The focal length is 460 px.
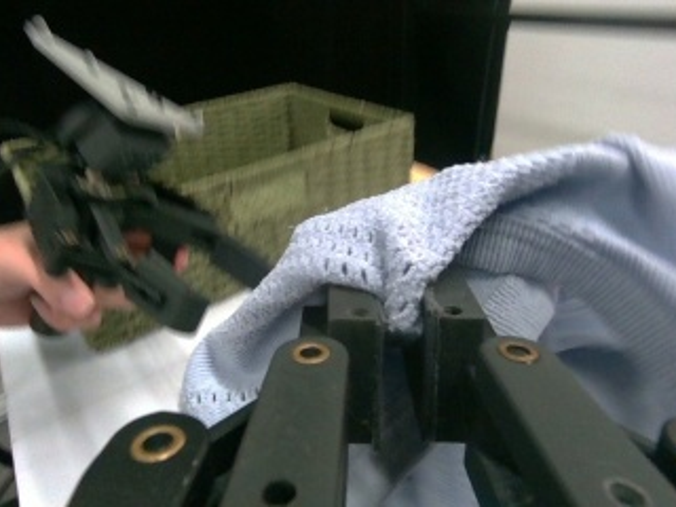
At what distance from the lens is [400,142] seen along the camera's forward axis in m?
0.514

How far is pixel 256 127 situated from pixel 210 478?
66.6 centimetres

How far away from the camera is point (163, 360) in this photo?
1.255 ft

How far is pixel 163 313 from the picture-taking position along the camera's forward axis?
21.4cm

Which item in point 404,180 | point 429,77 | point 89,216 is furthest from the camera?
point 429,77

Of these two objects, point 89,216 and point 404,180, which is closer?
point 89,216

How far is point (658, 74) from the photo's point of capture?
141.9 centimetres

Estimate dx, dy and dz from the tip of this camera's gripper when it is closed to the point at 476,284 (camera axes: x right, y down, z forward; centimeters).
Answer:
(2.6, 0.2, 0.6)

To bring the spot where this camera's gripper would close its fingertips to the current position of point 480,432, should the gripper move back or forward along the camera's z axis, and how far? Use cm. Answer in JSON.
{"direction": "back", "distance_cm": 3.6}

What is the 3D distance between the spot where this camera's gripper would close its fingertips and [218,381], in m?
0.048

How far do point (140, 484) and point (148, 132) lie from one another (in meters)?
0.262

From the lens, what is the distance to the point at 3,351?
0.398 m

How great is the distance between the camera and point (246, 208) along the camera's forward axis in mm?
422

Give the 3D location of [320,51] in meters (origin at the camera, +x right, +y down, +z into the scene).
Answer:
(-0.057, -0.643, 1.459)

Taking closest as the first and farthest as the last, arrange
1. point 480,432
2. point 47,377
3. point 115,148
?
point 480,432 → point 115,148 → point 47,377

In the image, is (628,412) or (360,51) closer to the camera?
(628,412)

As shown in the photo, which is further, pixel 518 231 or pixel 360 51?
pixel 360 51

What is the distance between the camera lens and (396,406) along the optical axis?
3.75 inches

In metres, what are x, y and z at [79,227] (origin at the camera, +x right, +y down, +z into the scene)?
(-0.124, -0.013, 0.221)

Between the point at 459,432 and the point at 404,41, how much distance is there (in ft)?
5.318

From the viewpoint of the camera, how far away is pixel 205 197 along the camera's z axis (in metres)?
0.393

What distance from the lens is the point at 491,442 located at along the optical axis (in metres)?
0.072

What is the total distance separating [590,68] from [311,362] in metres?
1.849

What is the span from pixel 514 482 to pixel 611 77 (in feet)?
5.966

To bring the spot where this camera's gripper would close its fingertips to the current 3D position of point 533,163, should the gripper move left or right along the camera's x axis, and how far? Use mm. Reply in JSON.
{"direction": "right", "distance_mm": 34}

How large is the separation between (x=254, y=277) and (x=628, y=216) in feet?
0.691

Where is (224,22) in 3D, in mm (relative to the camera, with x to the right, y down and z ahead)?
(-303, -622, 1229)
